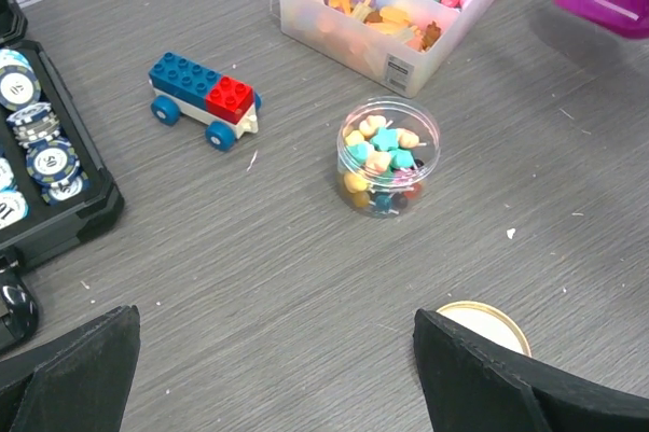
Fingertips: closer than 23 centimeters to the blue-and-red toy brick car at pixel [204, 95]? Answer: no
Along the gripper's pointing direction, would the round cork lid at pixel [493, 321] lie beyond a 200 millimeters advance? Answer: no
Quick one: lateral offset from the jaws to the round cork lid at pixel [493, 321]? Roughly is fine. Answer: right 17 centimeters
